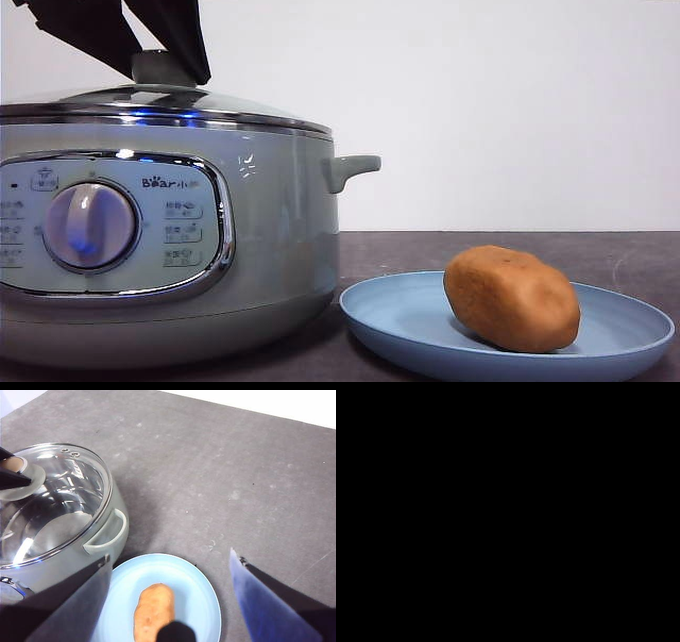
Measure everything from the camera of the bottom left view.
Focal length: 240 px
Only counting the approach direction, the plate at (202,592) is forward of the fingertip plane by 19.6 cm.
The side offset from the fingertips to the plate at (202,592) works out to 4.9 cm to the right.
